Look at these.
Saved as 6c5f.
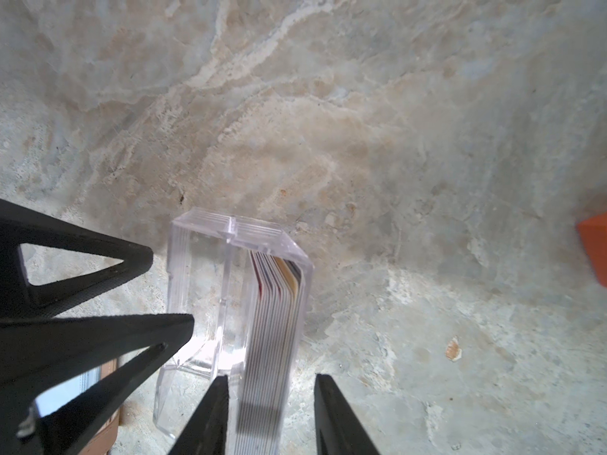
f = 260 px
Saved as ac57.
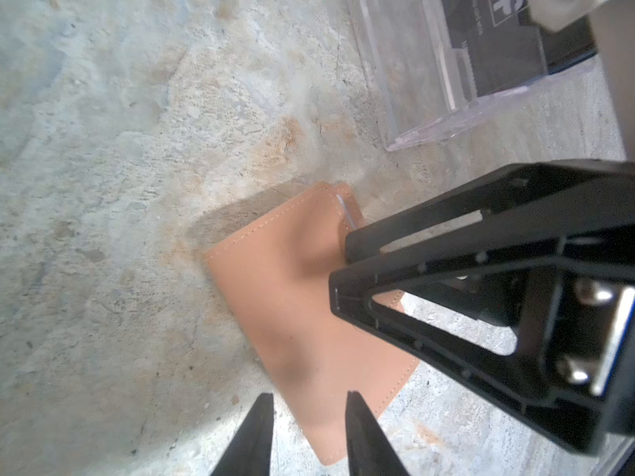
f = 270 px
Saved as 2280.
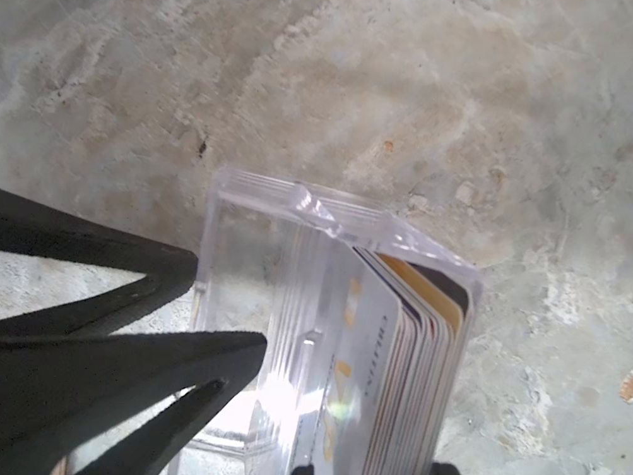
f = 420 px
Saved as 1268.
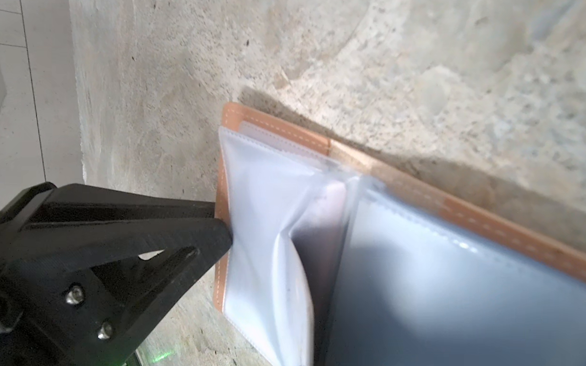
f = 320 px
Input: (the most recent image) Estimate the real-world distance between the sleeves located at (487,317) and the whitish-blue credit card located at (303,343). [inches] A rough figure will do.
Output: roughly 2 in
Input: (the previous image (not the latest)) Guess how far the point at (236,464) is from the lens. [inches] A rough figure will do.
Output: Roughly 7 in.
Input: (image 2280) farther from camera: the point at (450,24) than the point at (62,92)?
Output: No.
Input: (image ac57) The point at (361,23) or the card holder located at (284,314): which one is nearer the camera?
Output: That's the card holder located at (284,314).
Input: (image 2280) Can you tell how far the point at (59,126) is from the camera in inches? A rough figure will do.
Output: Depth: 7 in.
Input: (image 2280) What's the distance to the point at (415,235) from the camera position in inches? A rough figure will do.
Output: Its depth is about 6 in.
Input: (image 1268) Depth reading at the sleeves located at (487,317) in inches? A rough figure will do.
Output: I'd say 3 in.
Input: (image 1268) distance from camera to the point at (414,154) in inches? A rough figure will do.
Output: Approximately 3 in.
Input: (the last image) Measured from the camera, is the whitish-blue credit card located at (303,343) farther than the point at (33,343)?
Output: No.
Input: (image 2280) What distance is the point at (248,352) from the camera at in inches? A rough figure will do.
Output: 5 in from the camera.
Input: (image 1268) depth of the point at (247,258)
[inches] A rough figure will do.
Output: Close to 6 in.
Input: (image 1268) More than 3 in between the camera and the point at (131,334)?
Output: Yes.
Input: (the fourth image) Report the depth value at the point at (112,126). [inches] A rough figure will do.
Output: It's about 13 in away.
